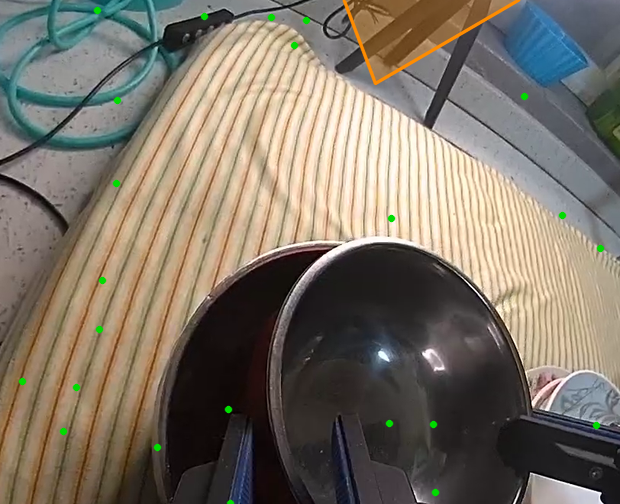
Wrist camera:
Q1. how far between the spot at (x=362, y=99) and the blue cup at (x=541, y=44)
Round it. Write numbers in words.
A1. twenty-eight centimetres

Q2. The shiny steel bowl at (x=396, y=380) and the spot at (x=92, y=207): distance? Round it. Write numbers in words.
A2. sixteen centimetres

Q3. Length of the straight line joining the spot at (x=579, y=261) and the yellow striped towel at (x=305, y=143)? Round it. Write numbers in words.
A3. thirty-three centimetres

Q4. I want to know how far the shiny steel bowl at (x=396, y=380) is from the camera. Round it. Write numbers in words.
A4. seventeen centimetres

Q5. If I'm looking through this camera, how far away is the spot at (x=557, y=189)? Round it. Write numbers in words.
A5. fifty-nine centimetres

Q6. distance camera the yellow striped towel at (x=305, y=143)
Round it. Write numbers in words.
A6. thirty-one centimetres

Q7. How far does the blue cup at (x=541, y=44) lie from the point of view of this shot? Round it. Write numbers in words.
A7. forty-seven centimetres

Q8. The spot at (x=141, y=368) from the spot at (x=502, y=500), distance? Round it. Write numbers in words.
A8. fifteen centimetres

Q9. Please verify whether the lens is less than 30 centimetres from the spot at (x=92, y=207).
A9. yep

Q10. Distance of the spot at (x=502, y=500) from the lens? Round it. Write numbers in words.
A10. fourteen centimetres

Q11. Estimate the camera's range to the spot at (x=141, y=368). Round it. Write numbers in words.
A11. nineteen centimetres

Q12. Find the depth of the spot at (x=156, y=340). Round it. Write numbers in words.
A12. twenty centimetres

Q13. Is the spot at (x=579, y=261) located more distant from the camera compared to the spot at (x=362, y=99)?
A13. yep

